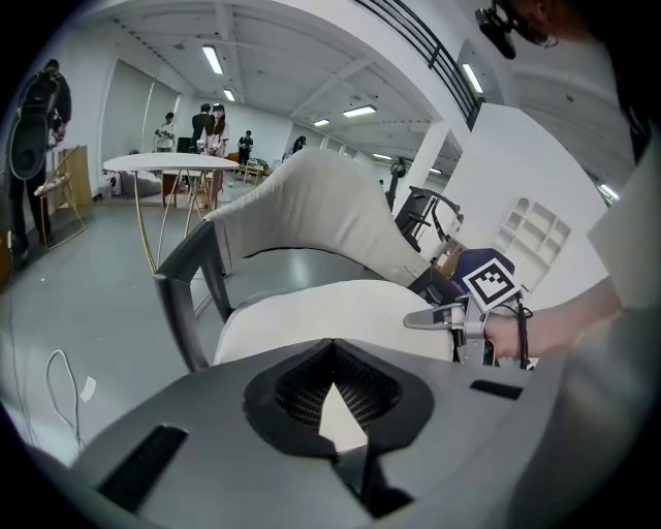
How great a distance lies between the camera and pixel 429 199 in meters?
1.64

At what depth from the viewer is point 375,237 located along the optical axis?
430 mm

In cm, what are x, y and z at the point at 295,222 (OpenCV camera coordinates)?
(-8.3, -10.3, 37.3)

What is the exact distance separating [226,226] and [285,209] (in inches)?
6.27

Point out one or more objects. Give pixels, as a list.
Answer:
- cushion [331, 311]

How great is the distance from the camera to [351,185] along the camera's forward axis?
0.40 m

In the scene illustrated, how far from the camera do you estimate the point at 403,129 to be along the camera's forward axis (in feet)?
9.54

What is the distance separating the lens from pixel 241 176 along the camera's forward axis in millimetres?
4077

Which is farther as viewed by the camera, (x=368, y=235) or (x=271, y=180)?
(x=368, y=235)

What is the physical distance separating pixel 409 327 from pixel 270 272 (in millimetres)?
1008

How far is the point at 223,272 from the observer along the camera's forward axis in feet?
0.76

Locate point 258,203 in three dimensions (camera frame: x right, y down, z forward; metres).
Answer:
(-0.129, -0.112, 0.259)

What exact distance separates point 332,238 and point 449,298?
0.34 metres

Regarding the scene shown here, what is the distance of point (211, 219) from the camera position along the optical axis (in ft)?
0.56

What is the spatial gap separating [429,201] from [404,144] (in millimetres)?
3617

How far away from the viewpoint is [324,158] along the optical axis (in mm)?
350

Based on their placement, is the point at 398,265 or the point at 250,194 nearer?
the point at 250,194

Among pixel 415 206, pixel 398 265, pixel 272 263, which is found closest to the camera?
pixel 398 265
